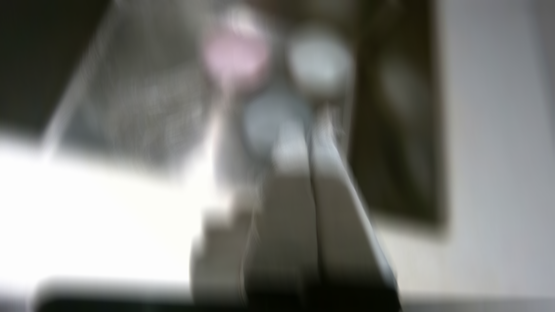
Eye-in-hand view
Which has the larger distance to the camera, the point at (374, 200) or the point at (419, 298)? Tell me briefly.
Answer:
Looks like the point at (374, 200).
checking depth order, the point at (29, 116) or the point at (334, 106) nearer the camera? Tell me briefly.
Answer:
The point at (29, 116) is closest.
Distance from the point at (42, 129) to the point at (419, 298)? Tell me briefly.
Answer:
About 0.527 m, straight-line.
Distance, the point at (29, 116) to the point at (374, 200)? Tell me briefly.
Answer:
About 0.496 m apart.
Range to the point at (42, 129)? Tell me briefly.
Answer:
The point at (42, 129) sits about 0.408 m away.
